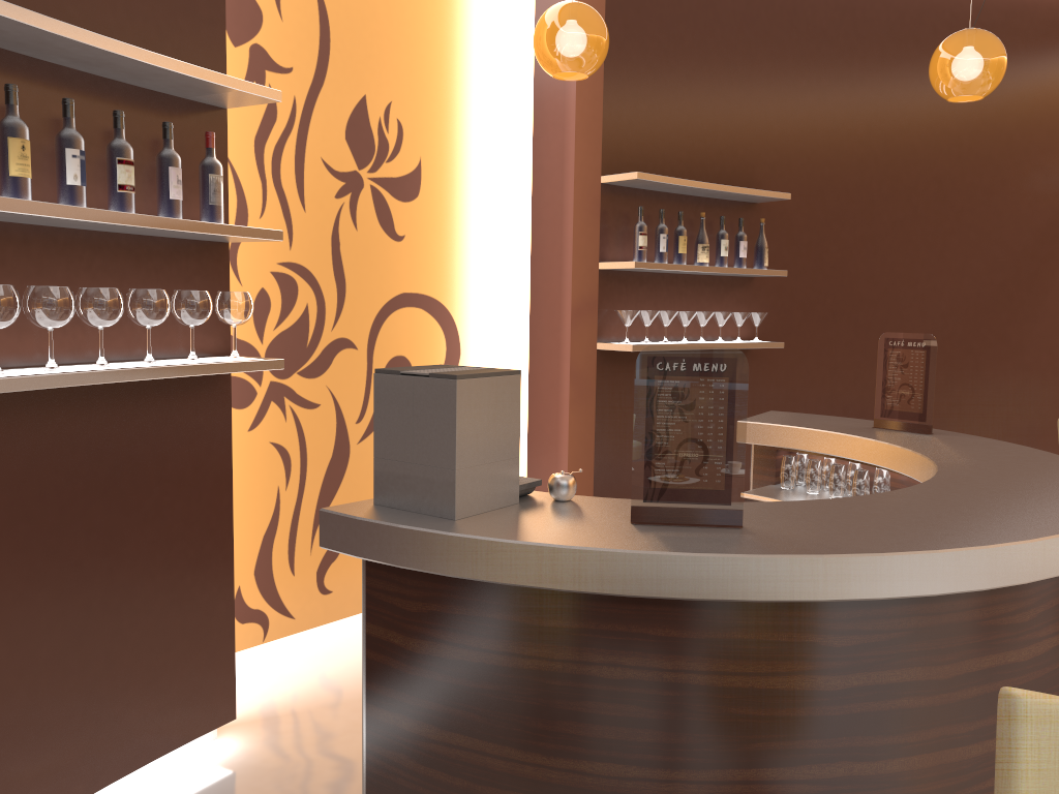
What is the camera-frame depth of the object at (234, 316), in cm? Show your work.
Opposite edges: (234, 291), (234, 358)
True span across the view ≈ 22.2 cm
Apparent span = 358 − 291 = 67 px
Focal length ≈ 920 px
Depth = focal length × true span ÷ apparent span = 920 × 22.2 ÷ 67 = 304.8 cm
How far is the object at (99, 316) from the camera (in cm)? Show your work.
Opposite edges: (99, 287), (99, 365)
True span across the view ≈ 22.0 cm
Apparent span = 365 − 287 = 78 px
Depth = focal length × true span ÷ apparent span = 920 × 22.0 ÷ 78 = 259.5 cm
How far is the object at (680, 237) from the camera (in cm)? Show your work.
Opposite edges: (680, 210), (680, 264)
True span across the view ≈ 29.5 cm
Apparent span = 264 − 210 = 54 px
Depth = focal length × true span ÷ apparent span = 920 × 29.5 ÷ 54 = 502.6 cm
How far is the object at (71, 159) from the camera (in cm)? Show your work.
Opposite edges: (69, 98), (72, 205)
True span across the view ≈ 28.6 cm
Apparent span = √((72 − 69)² + (205 − 98)²) = 107 px
Depth = focal length × true span ÷ apparent span = 920 × 28.6 ÷ 107 = 245.9 cm
